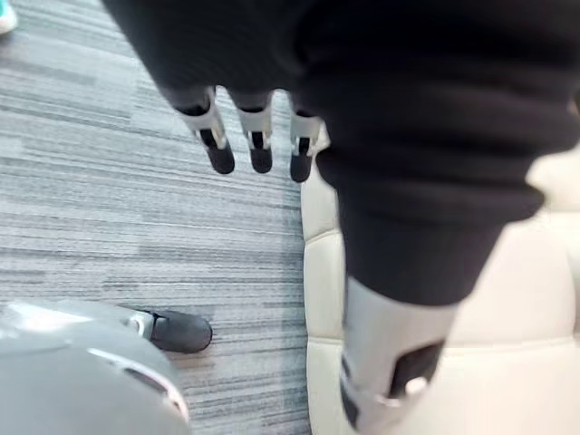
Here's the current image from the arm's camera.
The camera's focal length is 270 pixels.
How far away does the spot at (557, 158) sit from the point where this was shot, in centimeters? Approximately 40.2 cm.
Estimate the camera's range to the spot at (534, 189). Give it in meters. Approximately 0.062 m.
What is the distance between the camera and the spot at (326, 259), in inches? Approximately 19.0 in.
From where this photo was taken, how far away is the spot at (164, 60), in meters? Approximately 0.068 m.
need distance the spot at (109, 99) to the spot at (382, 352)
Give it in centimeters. Approximately 66.8 cm.
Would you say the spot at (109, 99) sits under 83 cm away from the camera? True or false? True.
